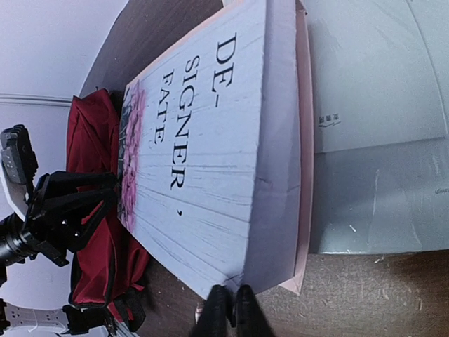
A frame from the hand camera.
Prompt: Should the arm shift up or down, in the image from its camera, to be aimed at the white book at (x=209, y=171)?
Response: up

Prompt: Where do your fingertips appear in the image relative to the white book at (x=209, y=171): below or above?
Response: Below.

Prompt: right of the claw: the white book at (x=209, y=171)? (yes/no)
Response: No.

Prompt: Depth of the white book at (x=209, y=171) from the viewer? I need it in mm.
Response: 110

